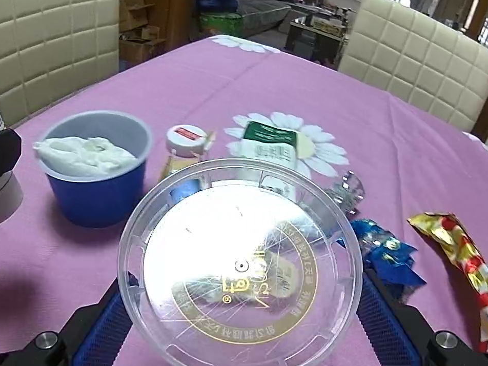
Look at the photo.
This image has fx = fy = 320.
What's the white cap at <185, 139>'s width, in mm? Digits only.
37
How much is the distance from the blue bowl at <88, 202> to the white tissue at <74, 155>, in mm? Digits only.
34
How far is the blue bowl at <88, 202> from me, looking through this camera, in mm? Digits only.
186
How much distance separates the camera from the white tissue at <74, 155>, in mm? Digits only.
187
